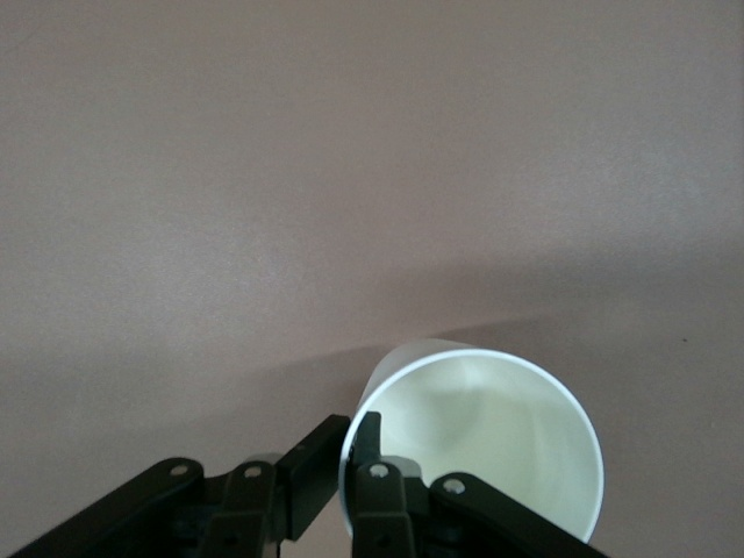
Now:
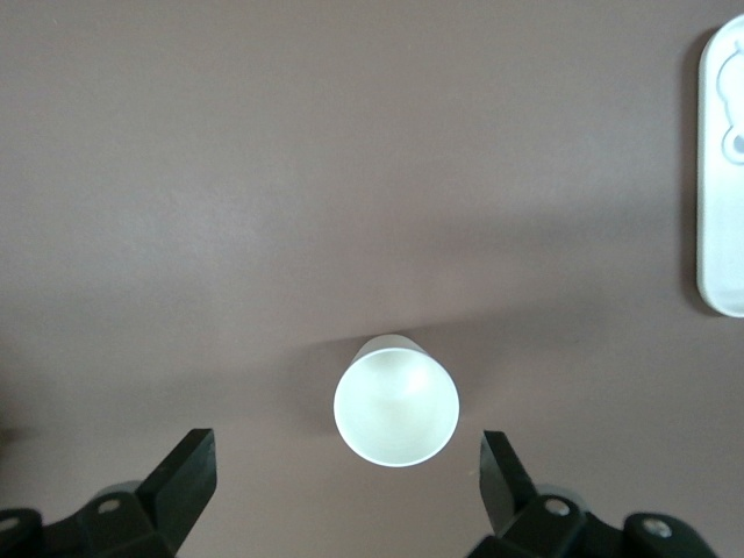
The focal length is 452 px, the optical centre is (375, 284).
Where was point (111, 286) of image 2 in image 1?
[14, 281]
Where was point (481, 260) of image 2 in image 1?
[540, 229]
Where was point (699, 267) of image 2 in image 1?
out of view
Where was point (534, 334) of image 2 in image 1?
[622, 333]
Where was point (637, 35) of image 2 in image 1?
out of view
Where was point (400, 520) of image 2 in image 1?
out of view
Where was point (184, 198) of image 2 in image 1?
[120, 154]
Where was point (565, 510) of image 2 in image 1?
on the gripper
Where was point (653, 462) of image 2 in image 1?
out of view
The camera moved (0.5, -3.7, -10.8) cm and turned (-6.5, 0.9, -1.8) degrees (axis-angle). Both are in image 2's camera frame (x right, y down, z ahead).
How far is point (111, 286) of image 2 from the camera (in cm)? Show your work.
Match in image 1: (14, 281)
Lens distortion: small
Corrected for the turn = (14, 281) rotated by (6.5, -0.9, 1.8) degrees = (0, 217)
Shift in x = 0 − 111 = -111 px
Pixels from centre = 0 − 375 = -375 px
Depth = (focal length × move right − pixels from centre × move ahead) ÷ shift = (452 × 0.5 − (-375) × (-10.8)) ÷ (-111) = (226 − 4050) ÷ (-111) = -3824 ÷ (-111) = 34.5 cm
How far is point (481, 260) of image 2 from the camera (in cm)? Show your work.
Match in image 1: (540, 229)
Lens distortion: small
Corrected for the turn = (540, 229) rotated by (6.5, -0.9, 1.8) degrees = (538, 182)
Shift in y = 182 − 260 = -78 px
Pixels from centre = 182 − 284 = -102 px
Depth = (focal length × move down − pixels from centre × move ahead) ÷ shift = (452 × (-3.7) − (-102) × (-10.8)) ÷ (-78) = (-1672.4 − 1101.6) ÷ (-78) = -2774 ÷ (-78) = 35.6 cm
